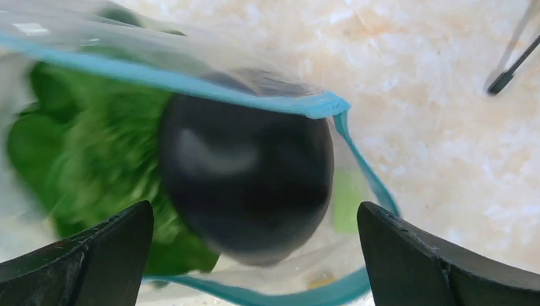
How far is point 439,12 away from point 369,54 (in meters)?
0.079

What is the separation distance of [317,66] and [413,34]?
0.096 metres

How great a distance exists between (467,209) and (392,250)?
0.227m

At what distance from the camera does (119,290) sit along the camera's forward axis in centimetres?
10.9

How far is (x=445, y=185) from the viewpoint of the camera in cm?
29.9

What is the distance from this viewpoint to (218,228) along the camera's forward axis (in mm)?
144

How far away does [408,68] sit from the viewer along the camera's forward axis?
323 mm

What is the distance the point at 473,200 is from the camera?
295 millimetres

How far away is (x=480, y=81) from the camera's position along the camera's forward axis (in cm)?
31.4

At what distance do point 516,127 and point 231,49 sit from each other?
0.898 feet

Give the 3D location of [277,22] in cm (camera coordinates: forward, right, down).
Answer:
(34.4, 0.7, -13.1)

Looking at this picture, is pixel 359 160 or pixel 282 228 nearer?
pixel 282 228

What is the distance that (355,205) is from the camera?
0.288 m

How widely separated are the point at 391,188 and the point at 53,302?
0.911 ft

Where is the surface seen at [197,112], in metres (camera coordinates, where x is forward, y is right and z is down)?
(0.140, -0.030, -0.017)

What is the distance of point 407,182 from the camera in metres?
0.303

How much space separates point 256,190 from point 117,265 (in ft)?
0.189

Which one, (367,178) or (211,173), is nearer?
(211,173)

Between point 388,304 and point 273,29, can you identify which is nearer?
point 388,304

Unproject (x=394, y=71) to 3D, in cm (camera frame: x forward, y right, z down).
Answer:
(32.3, 11.8, -7.6)

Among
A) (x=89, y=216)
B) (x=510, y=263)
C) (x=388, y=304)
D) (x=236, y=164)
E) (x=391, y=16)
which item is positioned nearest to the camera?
(x=388, y=304)

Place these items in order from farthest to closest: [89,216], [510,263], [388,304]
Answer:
[510,263], [89,216], [388,304]

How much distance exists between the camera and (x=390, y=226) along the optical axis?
0.368ft
